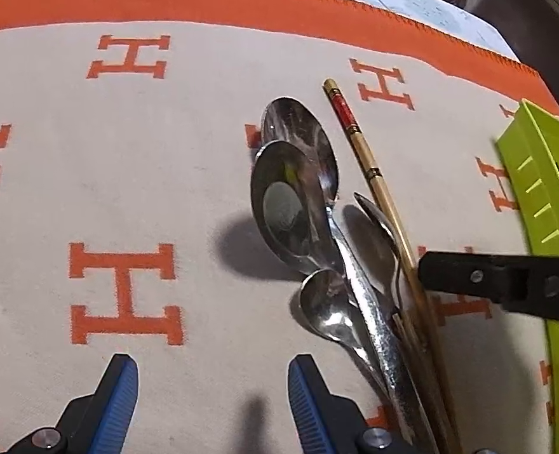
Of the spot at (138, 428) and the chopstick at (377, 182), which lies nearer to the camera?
The spot at (138, 428).

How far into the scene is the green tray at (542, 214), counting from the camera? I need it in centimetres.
23.8 cm.

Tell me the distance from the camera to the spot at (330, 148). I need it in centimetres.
19.5 cm.

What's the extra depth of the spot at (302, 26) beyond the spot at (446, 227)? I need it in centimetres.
5.5 cm.

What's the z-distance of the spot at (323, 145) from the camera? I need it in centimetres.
19.4 cm.

